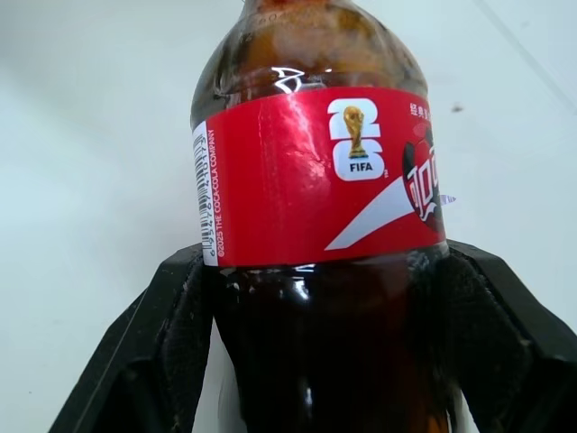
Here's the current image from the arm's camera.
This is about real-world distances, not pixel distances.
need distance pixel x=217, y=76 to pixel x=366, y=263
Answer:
0.05 m
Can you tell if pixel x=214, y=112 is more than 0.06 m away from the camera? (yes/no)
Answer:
yes
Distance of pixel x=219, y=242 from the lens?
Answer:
0.08 m
